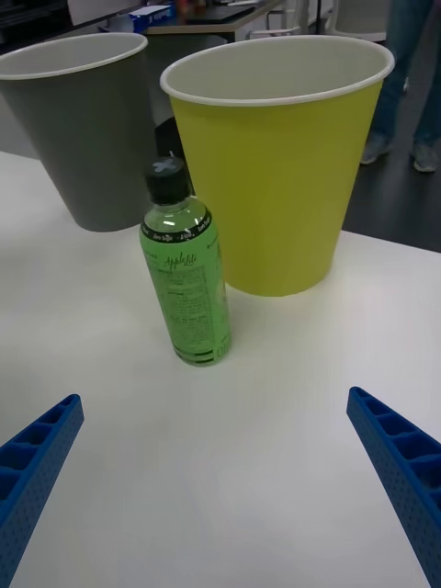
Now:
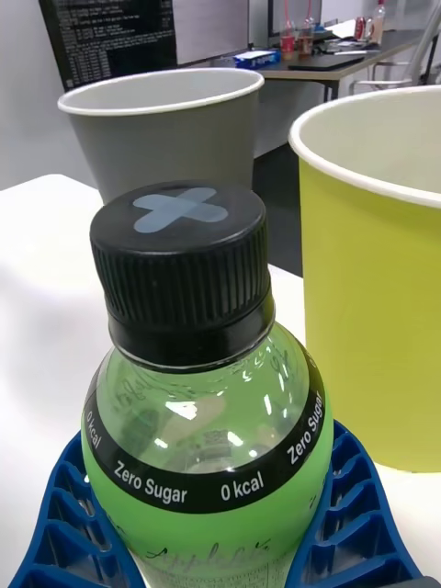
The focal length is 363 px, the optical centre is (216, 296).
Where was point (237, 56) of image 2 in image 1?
[133, 13]
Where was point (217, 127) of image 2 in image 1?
[117, 81]
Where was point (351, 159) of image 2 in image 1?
[212, 94]
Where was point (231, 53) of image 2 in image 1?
[126, 10]
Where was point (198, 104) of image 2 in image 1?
[100, 64]
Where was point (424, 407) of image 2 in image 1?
[268, 238]
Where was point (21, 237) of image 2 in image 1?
out of view
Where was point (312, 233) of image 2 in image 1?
[184, 140]
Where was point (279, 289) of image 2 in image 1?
hidden
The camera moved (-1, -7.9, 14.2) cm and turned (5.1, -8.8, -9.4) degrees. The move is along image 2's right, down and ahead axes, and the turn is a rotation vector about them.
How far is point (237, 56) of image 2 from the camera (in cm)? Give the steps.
Match in image 1: (133, 13)
Lens distortion: too large to triangulate
Depth ≈ 183.6 cm
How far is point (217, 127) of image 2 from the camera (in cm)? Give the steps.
Match in image 1: (117, 81)
Lens distortion: small
Corrected for the turn = (117, 81) rotated by (-5.1, 8.8, 9.4) degrees = (209, 119)
Disparity in x = 209 - 217 = -8 px, too small to triangulate
Depth ≈ 31.6 cm
